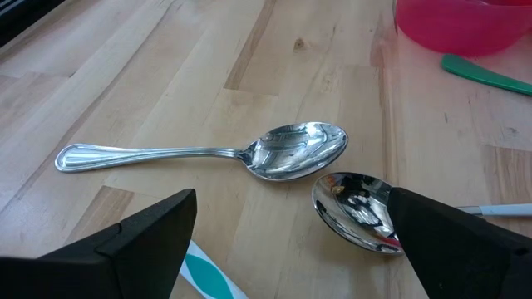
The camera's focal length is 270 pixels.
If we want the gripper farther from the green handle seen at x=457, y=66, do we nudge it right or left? left
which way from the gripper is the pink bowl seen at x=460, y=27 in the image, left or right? right
